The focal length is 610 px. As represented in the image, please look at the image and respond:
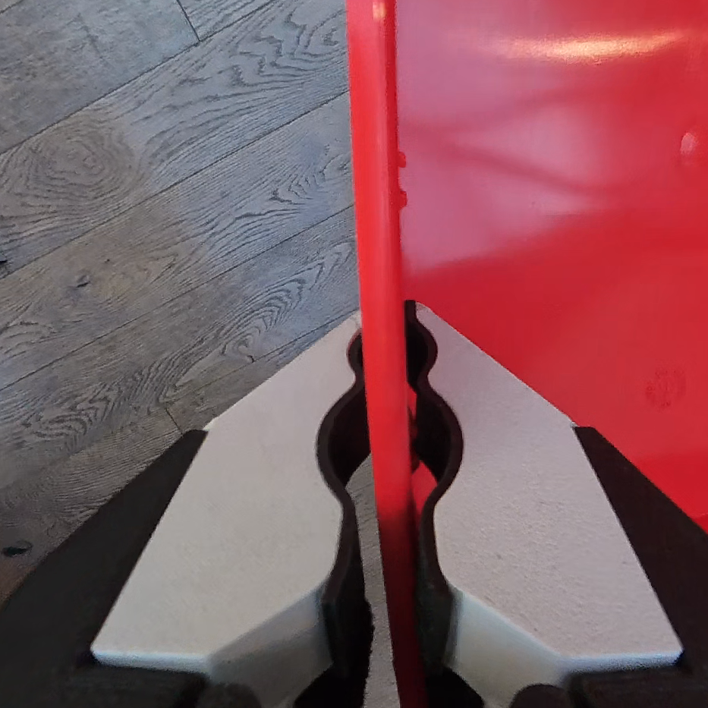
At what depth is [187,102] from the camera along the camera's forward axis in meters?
1.033

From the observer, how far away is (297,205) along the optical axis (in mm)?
1078

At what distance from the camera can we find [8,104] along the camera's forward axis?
1037 mm

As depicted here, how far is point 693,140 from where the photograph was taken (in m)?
0.171
